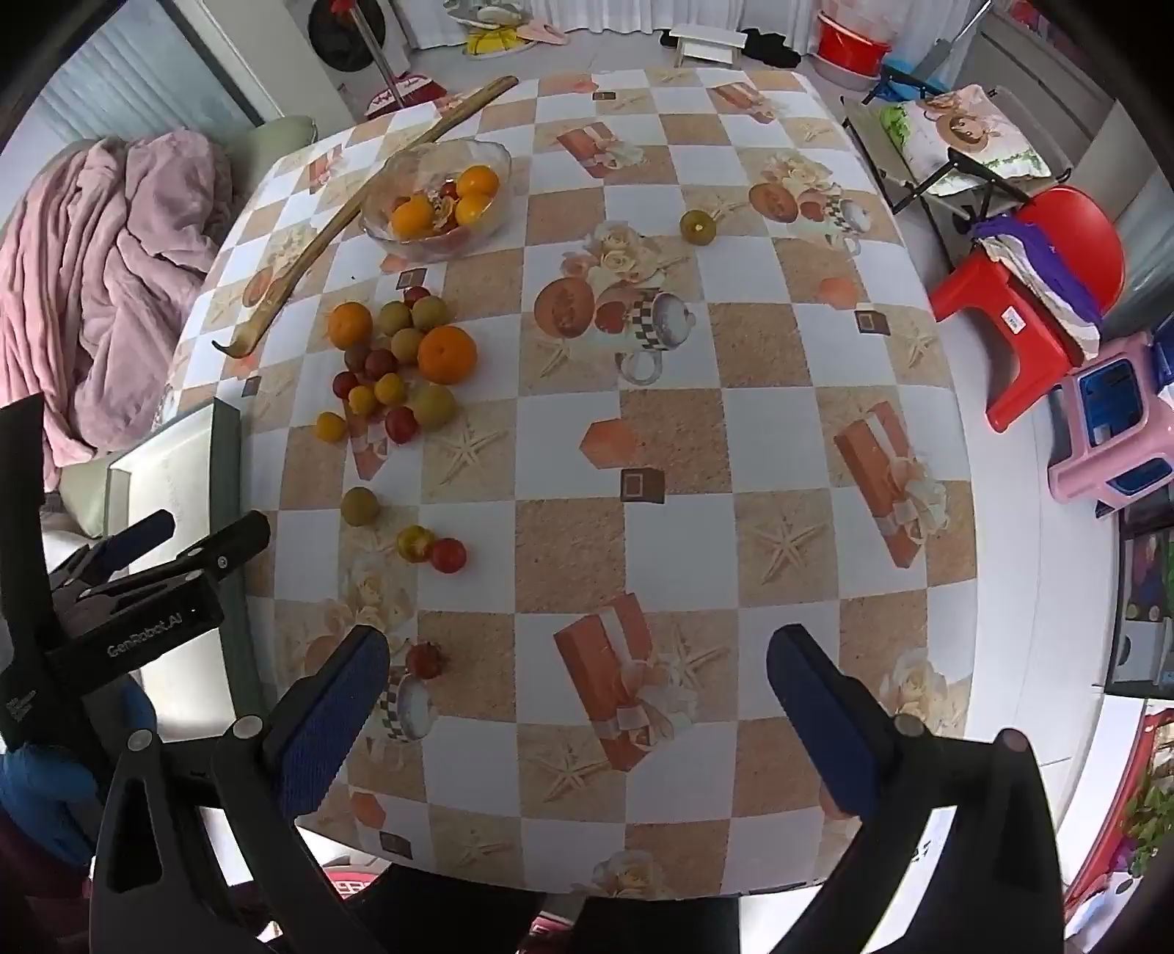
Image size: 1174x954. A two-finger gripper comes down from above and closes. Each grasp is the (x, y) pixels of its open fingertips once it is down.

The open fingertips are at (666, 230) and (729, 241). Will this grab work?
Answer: Yes

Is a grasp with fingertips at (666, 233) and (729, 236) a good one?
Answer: Yes

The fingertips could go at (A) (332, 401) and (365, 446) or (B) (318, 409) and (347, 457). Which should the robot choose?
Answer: B

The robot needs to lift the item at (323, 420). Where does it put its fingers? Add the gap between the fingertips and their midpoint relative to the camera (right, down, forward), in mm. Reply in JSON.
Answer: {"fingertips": [[321, 407], [351, 455]], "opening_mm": 55, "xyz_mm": [-174, -52, 291]}

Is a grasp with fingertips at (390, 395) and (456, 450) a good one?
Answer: No

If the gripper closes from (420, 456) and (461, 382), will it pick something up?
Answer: Yes

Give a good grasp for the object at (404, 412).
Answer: [[415, 393], [434, 448]]

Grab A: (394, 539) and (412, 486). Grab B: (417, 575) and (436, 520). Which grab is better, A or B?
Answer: B

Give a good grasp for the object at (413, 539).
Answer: [[427, 584], [445, 516]]

